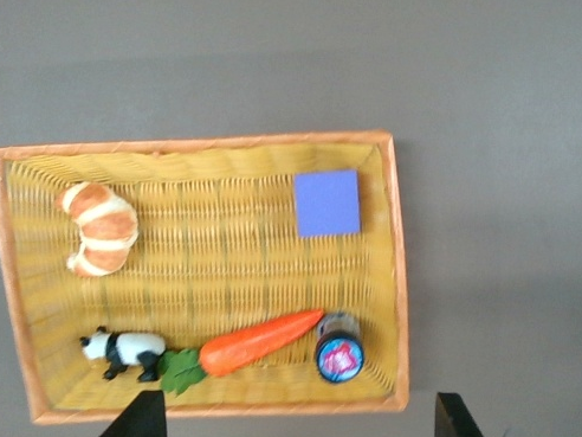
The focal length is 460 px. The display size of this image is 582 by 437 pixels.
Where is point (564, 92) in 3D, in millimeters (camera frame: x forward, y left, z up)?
(482, -298, 137)

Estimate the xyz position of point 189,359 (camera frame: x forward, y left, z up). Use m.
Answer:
(0.495, 0.109, -0.152)

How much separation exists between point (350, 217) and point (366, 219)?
5.4 centimetres

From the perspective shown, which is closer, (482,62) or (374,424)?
(482,62)

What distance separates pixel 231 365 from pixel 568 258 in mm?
396

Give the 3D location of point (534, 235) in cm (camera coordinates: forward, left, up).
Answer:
(49.6, -27.5, -1.9)

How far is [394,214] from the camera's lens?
0.437 m

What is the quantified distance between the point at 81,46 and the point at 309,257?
332 millimetres

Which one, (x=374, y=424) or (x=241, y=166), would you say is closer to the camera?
(x=241, y=166)

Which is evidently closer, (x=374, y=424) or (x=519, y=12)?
(x=519, y=12)

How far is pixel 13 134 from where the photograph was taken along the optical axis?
0.530m

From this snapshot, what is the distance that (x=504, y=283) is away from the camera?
502 millimetres

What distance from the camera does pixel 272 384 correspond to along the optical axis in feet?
1.617

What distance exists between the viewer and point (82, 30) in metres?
0.516

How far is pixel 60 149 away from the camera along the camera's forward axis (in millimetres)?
463

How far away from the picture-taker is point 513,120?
1.603 feet

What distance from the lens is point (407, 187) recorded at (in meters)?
0.502

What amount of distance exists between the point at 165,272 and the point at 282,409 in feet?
0.646

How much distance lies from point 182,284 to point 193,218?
7.6cm

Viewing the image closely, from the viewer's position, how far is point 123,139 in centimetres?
52.1

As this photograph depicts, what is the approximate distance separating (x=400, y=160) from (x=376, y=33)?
0.446 ft
